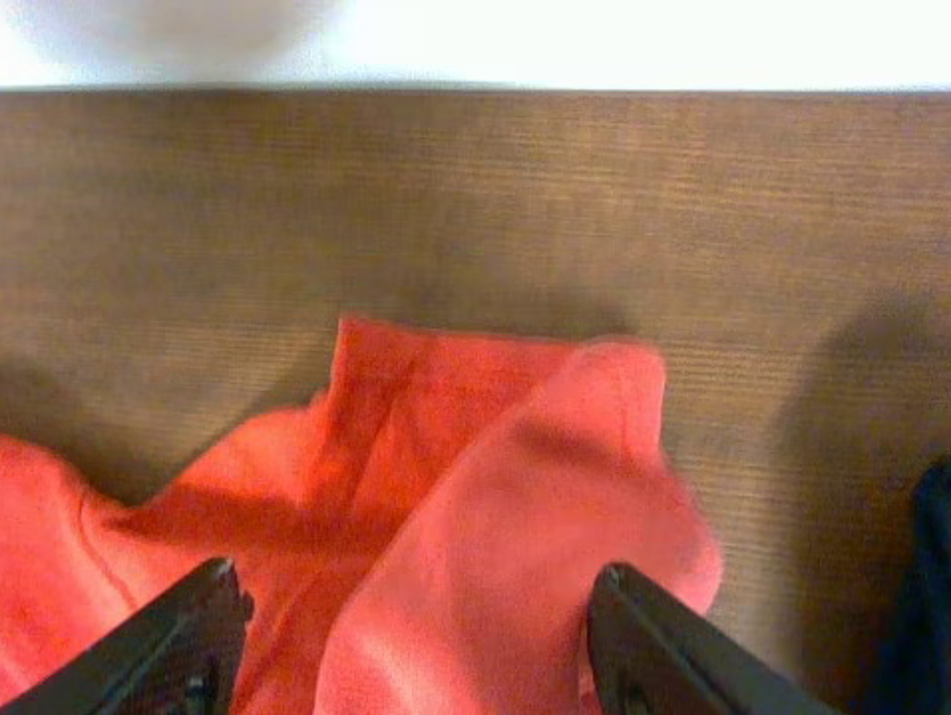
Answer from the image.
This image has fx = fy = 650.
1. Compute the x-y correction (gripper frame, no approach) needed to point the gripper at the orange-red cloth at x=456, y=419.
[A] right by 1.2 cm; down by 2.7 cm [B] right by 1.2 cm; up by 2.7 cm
A
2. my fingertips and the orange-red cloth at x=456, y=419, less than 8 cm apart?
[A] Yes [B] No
B
